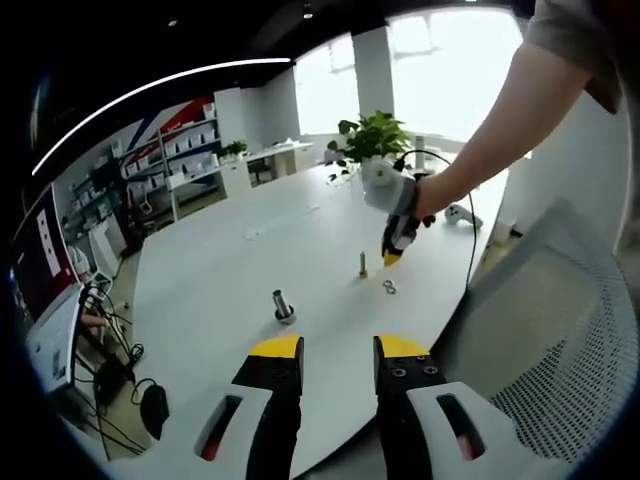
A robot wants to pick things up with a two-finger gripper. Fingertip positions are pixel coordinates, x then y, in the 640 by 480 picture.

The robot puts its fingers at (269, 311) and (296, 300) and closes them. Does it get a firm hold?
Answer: Yes

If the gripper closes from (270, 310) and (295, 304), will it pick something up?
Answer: Yes

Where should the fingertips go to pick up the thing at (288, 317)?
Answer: [[272, 315], [292, 297]]

